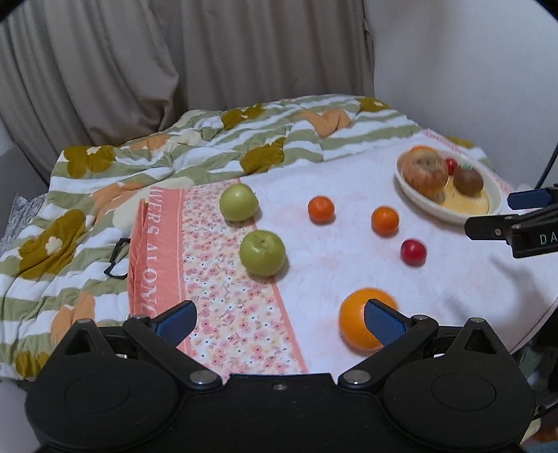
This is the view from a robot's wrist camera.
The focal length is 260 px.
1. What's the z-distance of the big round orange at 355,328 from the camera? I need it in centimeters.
21.2cm
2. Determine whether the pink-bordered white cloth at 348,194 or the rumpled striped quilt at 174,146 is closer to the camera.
the pink-bordered white cloth
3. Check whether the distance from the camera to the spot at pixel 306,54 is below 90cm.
no
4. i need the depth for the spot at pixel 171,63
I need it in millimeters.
973mm
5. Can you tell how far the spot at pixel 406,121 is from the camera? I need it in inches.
36.7in
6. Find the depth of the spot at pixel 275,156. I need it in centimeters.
80.0cm
